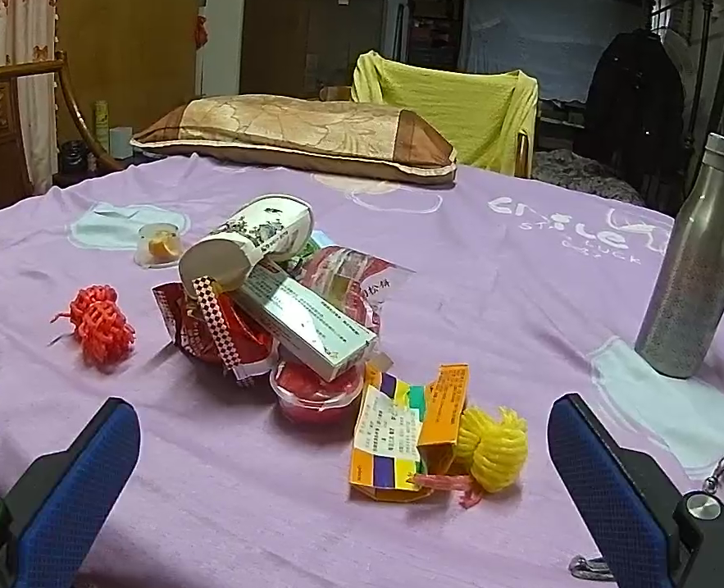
Question: Checking: how far is the surface at (273, 74) from the surface at (15, 249)?
A) 8 feet
B) 14 feet
C) 4 feet
Answer: A

Question: Between the surface at (15, 249) and the surface at (68, 165), how much farther out is the latter?
A) 7 feet
B) 5 feet
Answer: B

Question: i need the depth for the surface at (311, 292)
Round it.
Answer: 1 foot.

Question: Between the surface at (515, 361) and the surface at (577, 184), which is nearer the lens?
A) the surface at (577, 184)
B) the surface at (515, 361)
Answer: B

